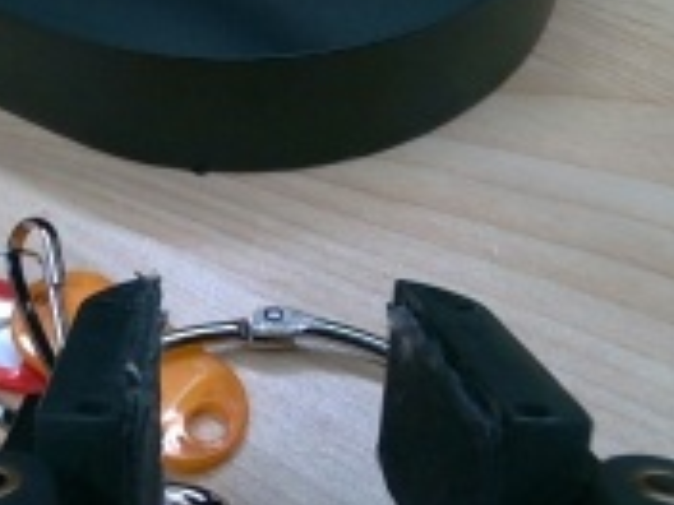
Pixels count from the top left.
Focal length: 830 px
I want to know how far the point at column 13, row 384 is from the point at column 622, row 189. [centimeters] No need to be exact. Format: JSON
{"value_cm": 12}
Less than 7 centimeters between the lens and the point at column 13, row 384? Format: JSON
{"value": false}
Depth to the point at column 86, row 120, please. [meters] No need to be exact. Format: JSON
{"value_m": 0.17}
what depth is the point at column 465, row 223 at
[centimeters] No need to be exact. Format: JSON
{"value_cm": 17}
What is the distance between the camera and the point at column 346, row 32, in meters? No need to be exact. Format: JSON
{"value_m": 0.20}
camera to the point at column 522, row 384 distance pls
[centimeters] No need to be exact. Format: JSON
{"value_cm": 8}
